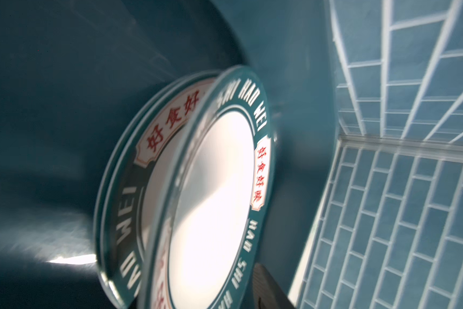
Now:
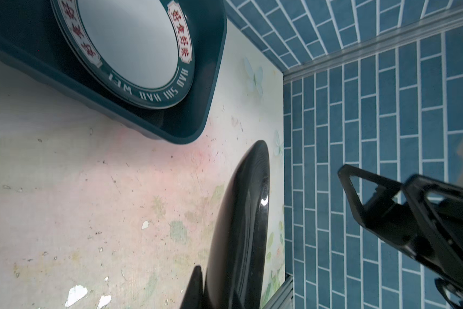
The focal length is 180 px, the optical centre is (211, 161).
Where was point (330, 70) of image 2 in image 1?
[398, 155]
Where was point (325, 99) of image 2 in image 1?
[382, 186]
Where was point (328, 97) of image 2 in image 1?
[386, 186]
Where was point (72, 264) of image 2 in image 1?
out of view
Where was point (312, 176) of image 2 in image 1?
[340, 261]
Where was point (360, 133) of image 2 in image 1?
[414, 243]
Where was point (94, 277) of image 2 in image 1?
out of view
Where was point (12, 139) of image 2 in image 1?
out of view
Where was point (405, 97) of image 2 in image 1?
out of view
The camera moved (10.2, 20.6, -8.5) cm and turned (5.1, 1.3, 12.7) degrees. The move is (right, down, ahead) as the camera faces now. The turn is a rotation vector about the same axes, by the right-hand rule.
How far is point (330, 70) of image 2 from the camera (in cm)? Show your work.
Match in image 1: (398, 155)
Lens distortion: small, but non-square pixels can throw off triangulation
Depth by eye: about 60.8 cm
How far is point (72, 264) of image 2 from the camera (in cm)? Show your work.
Match in image 1: out of view, so can't triangulate
Depth by eye: about 19.8 cm
